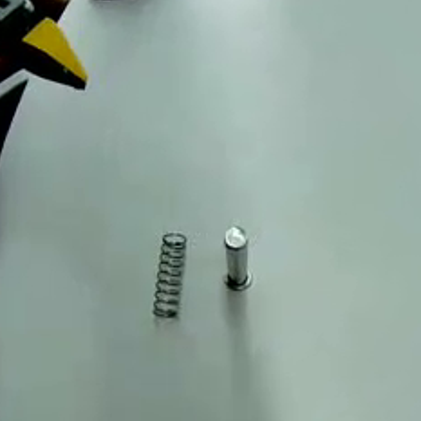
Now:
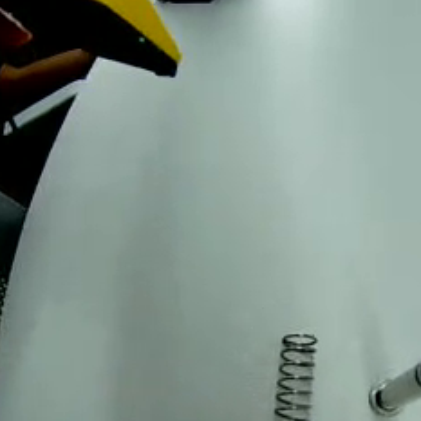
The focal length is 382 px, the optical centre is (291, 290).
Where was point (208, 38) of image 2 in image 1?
[135, 31]
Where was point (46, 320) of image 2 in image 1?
[10, 249]
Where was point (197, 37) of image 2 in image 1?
[124, 30]
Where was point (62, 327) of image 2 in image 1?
[22, 252]
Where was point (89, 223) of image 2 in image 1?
[39, 179]
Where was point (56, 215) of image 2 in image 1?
[16, 177]
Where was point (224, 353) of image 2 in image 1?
[128, 254]
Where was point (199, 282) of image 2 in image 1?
[113, 211]
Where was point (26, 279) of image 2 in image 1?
out of view
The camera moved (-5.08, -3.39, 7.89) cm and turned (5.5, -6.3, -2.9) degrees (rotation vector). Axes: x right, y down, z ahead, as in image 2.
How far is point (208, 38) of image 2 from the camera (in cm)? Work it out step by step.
In image 1: (135, 31)
Lens distortion: too large to triangulate
Depth by eye ≈ 28.0 cm
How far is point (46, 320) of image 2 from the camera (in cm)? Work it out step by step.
In image 1: (10, 249)
Lens distortion: too large to triangulate
Depth by eye ≈ 17.3 cm
